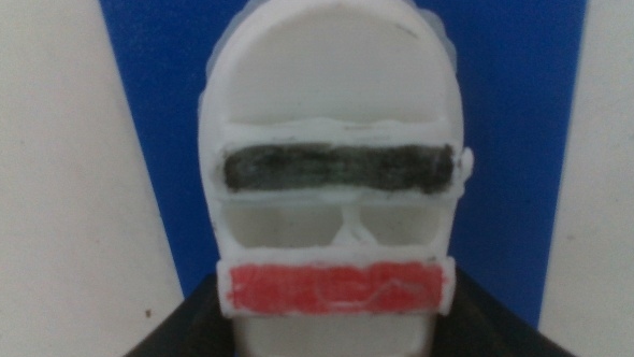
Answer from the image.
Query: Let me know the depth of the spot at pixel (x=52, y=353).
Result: About 0.155 meters
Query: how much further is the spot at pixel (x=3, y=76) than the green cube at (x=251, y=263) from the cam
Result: Not visible
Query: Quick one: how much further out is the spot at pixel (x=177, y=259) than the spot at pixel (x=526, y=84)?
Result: About 0.020 meters
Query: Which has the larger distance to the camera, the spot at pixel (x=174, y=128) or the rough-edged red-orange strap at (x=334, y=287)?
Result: The spot at pixel (x=174, y=128)
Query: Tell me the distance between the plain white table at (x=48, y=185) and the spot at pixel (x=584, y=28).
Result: About 0.134 meters
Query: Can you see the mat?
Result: Yes
